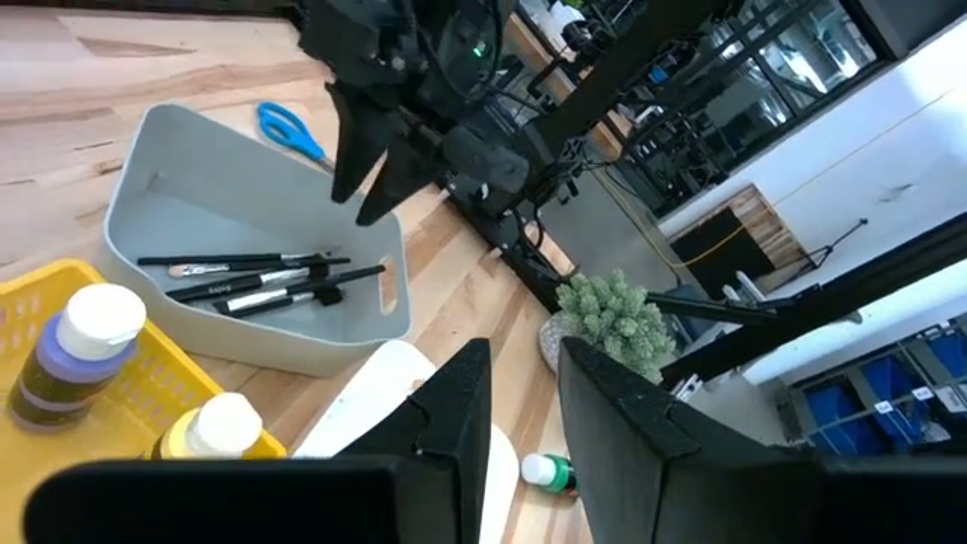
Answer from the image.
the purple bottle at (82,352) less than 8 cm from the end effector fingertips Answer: no
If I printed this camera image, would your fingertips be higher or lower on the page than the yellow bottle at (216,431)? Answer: higher
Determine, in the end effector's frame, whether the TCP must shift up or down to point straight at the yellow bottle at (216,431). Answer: down
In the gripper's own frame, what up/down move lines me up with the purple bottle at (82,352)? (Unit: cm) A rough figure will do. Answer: down 4
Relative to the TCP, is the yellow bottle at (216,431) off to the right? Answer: no
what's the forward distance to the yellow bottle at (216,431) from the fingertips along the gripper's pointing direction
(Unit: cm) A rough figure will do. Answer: 8
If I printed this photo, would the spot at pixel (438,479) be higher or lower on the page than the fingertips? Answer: lower
